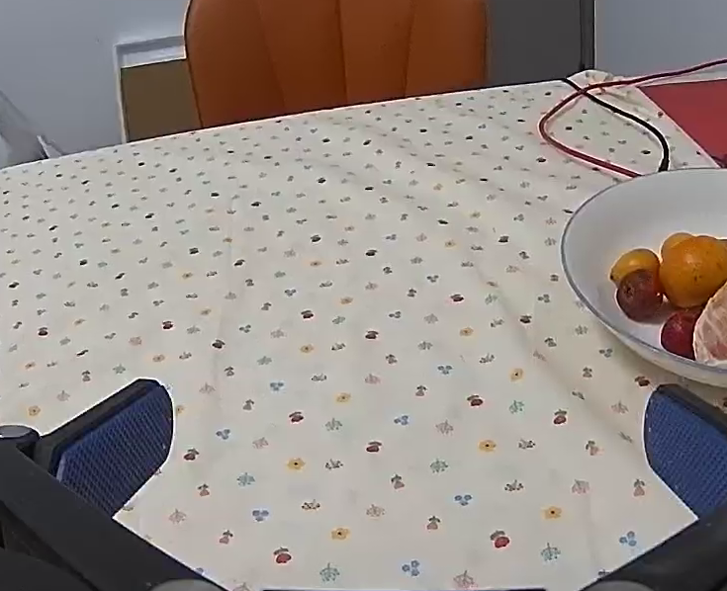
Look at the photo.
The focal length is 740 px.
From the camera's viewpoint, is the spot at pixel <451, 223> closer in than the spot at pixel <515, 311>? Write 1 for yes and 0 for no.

0

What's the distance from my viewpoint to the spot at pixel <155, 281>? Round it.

Approximately 50 cm

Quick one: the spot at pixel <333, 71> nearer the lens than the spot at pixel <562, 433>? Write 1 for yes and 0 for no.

0

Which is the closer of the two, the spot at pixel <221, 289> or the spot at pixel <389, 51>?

The spot at pixel <221, 289>

